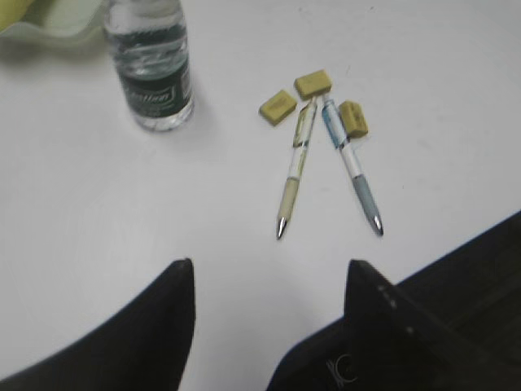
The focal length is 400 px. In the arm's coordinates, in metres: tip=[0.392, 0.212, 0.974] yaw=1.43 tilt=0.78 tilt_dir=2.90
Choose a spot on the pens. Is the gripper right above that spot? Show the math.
Pens: at (295, 167)
Where the gripper would land: (238, 332)
Error right in the picture ~ 0.047 m
Error up in the picture ~ 0.140 m
Picture right, in the arm's axes = (cos(yaw), sin(yaw)) = (cos(1.43), sin(1.43)) = (0.140, 0.990)
Picture up, in the arm's axes = (-sin(yaw), cos(yaw)) = (-0.990, 0.140)
Move = error right * picture right + error up * picture up = 0.047 * (0.140, 0.990) + 0.140 * (-0.990, 0.140) = (-0.132, 0.066) m
Goal = tip + move = (0.392, 0.212) + (-0.132, 0.066) = (0.260, 0.278) m
Distance to move = sqrt((-0.132)**2 + 0.066**2) = 0.148 m
Lined up (within 0.02 m)? 0.148 >= 0.02, so no
